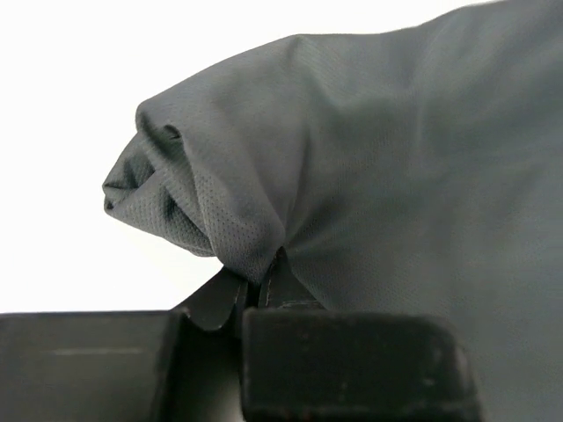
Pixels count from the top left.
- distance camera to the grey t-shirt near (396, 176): 14.5cm.
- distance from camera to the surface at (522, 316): 15.1cm.
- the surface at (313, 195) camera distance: 14.3cm.
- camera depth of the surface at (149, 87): 18.0cm.
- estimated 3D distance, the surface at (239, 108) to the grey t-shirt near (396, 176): 7.0cm.
